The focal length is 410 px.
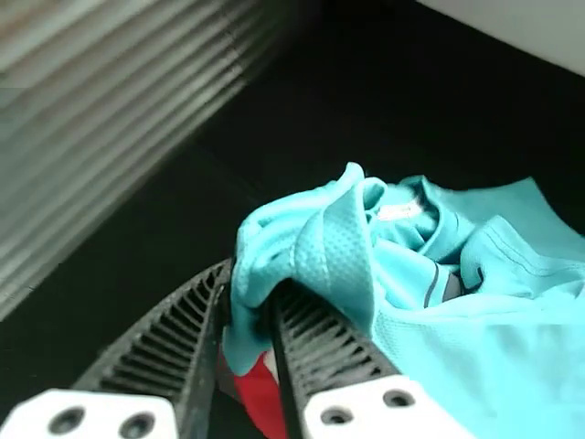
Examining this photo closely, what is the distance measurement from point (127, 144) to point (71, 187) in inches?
3.22

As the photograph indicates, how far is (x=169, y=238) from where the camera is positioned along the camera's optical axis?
1.465 ft

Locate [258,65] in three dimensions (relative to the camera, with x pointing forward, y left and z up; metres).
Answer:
(0.544, 0.045, 0.202)

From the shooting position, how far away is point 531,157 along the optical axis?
0.396m

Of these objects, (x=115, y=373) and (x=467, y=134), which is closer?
(x=115, y=373)

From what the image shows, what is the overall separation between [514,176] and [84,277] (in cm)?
44.7

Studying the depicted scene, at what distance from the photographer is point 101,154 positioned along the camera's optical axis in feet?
1.631

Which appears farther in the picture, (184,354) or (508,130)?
(508,130)

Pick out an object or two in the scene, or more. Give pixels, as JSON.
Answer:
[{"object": "teal shirt", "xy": [475, 312]}, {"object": "neck tag", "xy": [395, 213]}]

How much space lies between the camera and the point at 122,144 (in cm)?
50.7

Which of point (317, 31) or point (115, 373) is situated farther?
point (317, 31)

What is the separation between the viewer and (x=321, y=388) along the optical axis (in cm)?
8.0

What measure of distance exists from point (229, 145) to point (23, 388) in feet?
1.066

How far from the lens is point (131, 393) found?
0.258 feet

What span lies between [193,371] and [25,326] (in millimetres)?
442

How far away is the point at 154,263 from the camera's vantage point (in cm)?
43.7

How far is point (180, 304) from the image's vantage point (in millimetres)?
107

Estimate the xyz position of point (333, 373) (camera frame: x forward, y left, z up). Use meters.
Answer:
(0.084, -0.008, -0.032)
